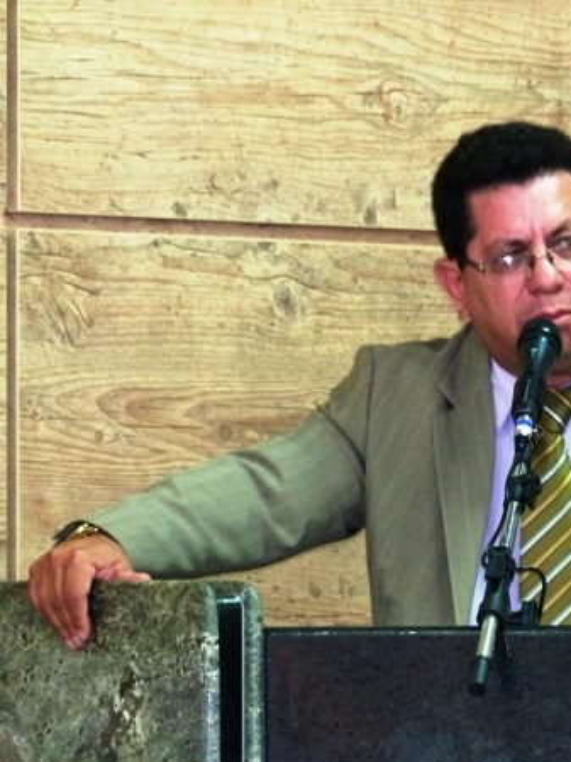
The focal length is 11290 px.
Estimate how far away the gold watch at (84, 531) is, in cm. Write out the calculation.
Edges: (53, 542), (106, 531)
Actual size ≈ 5.5 cm
Size in pixels = sqrt((106 - 53)^2 + (542 - 531)^2) = 54 px
Depth = focal length * actual size / size in pixels = 11290 * 5.5 / 54 = 1149.9 cm
